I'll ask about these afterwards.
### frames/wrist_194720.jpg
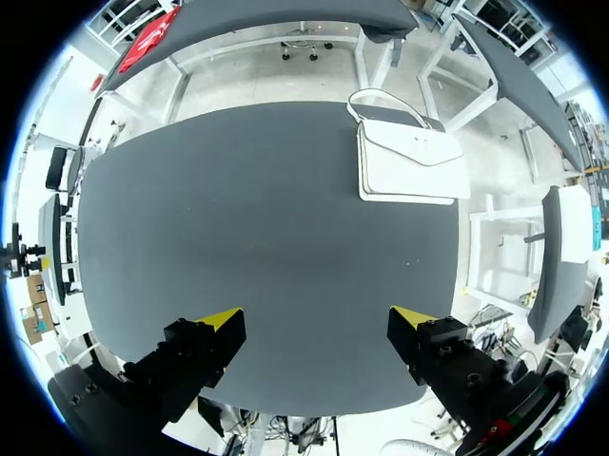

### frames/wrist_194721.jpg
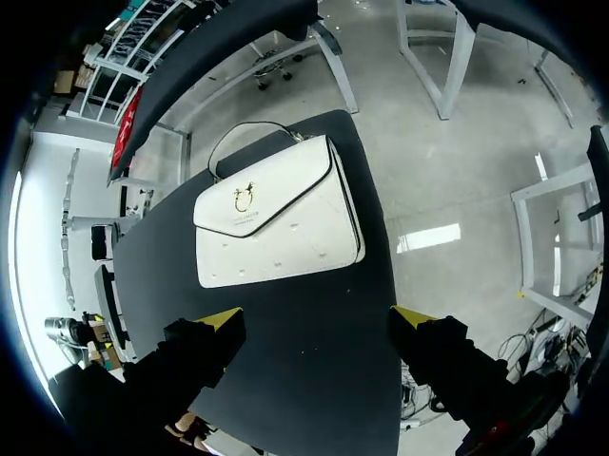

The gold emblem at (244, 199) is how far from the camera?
around 19.4 centimeters
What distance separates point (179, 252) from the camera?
around 33.9 centimeters
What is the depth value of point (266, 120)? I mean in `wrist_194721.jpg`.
around 116.5 centimeters
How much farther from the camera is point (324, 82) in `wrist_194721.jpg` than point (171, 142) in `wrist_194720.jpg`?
68.8 centimeters
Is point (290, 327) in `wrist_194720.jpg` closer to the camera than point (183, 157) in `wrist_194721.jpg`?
yes
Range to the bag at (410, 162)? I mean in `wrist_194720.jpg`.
around 26.8 centimeters
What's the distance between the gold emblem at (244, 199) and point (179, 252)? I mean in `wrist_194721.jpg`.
around 25.8 centimeters
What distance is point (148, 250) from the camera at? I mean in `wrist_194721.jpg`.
around 40.7 centimeters
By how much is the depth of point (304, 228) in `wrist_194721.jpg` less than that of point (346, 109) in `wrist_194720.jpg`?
15.6 centimeters
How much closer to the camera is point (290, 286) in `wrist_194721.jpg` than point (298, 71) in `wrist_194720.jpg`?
82.5 centimeters
